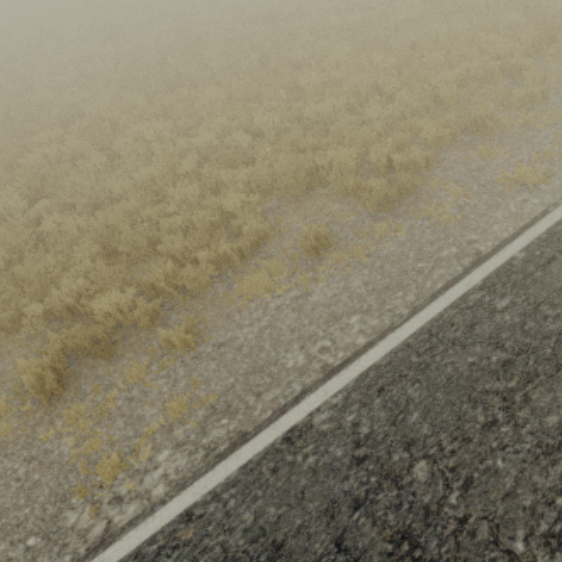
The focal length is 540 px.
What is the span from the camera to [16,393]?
6.92 metres

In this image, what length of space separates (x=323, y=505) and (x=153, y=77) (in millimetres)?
12094

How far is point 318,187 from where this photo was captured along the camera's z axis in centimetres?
832

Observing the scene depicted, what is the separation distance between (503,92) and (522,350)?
5576 millimetres

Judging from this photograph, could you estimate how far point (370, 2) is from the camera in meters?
14.1

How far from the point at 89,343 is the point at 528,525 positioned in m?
4.78

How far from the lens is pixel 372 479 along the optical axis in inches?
179

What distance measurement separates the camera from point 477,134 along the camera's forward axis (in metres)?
8.01

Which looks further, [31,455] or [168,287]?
[168,287]

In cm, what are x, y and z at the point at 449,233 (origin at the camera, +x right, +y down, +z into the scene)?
(212, -59, 660)

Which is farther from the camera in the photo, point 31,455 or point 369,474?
point 31,455

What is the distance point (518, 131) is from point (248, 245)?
4.50 metres

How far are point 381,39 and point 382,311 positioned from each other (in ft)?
29.2

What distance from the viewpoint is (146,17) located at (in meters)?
19.4

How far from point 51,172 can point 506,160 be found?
808cm

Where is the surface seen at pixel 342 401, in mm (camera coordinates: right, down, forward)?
(589, 1064, 5197)

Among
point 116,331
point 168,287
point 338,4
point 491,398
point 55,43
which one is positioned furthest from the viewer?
point 55,43

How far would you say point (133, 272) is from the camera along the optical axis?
8.25m

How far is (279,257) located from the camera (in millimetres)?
7308

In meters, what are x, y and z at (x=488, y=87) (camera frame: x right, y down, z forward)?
(3.82, -3.56, 9.19)

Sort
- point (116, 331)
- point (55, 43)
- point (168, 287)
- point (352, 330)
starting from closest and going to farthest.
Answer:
point (352, 330), point (116, 331), point (168, 287), point (55, 43)

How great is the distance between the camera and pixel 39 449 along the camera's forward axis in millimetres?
6240

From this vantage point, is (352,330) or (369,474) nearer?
(369,474)
